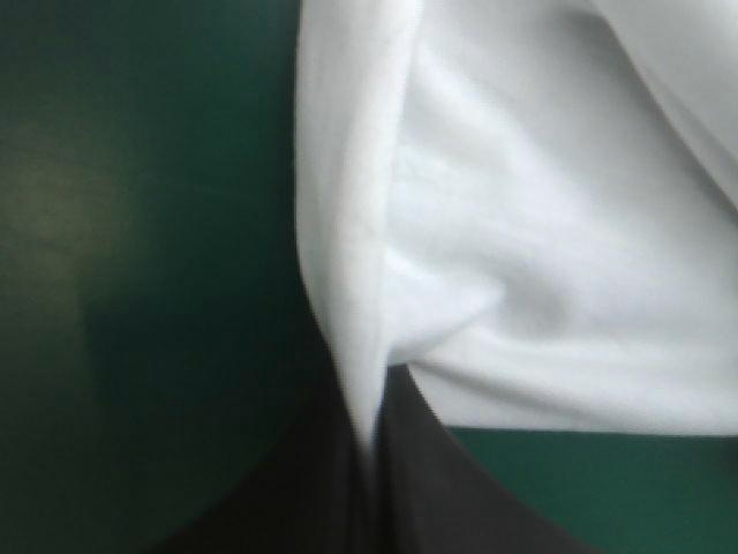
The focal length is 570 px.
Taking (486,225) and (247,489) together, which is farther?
(486,225)

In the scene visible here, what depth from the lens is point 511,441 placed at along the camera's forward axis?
132 millimetres

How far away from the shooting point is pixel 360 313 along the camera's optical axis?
0.111 meters

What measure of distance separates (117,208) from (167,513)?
0.071 meters

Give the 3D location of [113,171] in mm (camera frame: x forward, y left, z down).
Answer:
(110, 48, -15)

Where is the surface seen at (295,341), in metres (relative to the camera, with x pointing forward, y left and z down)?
(0.122, 0.015, 0.020)

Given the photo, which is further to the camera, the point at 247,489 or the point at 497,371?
the point at 497,371

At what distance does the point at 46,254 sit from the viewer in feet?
0.374

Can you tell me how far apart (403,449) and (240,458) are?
0.061m

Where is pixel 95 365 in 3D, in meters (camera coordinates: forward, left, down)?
(0.120, 0.056, 0.024)

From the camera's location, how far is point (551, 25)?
112 mm

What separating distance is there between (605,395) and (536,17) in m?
0.080

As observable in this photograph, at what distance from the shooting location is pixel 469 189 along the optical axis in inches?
4.45

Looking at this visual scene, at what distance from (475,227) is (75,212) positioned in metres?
0.079

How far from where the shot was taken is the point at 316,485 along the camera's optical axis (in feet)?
0.238

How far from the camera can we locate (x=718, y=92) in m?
0.112

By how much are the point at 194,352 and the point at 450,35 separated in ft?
0.271

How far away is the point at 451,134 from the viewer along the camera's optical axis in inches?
4.40

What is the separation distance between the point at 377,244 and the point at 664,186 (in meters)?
0.062

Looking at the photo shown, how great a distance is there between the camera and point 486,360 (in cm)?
11.9

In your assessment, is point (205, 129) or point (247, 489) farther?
point (205, 129)
